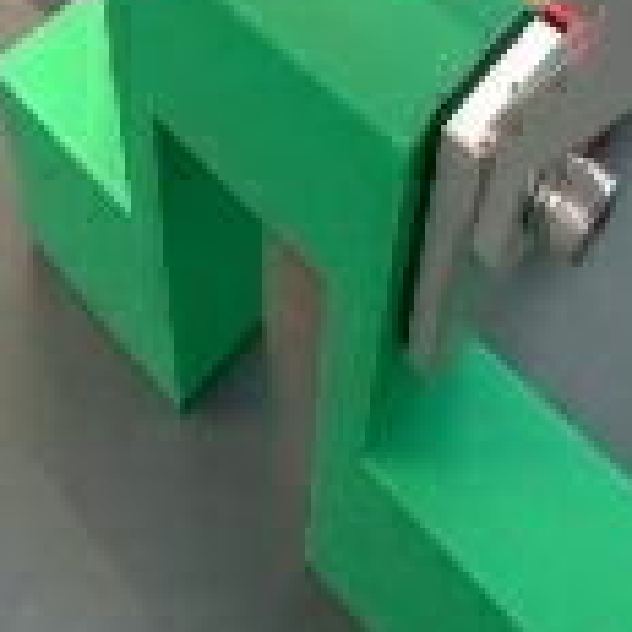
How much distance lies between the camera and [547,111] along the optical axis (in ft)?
0.340

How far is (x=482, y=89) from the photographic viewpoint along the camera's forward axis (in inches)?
4.41

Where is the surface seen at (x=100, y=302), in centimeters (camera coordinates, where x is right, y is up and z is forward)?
(-5.4, 0.3, 20.9)

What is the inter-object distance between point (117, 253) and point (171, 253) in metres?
0.020

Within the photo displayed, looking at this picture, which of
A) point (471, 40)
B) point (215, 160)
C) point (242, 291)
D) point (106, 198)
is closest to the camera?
point (471, 40)

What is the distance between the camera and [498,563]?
0.143 metres

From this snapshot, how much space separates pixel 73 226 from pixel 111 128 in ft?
0.080

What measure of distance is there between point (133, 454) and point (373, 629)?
0.063 meters

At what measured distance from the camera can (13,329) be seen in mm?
213

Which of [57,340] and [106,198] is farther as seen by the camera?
[57,340]

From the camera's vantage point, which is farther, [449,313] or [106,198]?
[106,198]

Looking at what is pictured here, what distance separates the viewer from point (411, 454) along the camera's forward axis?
0.152 meters

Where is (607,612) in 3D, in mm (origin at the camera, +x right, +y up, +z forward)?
(47, -36, 140)

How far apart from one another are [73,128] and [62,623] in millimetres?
81

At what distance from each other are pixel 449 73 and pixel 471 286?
25 mm

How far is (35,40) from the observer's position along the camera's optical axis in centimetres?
19.8

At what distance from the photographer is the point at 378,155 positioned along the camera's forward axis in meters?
0.111

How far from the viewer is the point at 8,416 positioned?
0.200m

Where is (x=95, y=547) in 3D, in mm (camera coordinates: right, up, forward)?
(-49, -39, 186)

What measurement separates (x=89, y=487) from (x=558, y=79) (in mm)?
132

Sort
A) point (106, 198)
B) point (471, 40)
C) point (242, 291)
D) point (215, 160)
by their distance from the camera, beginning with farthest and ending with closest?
point (242, 291) > point (106, 198) > point (215, 160) > point (471, 40)

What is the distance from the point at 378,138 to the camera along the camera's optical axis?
0.110m
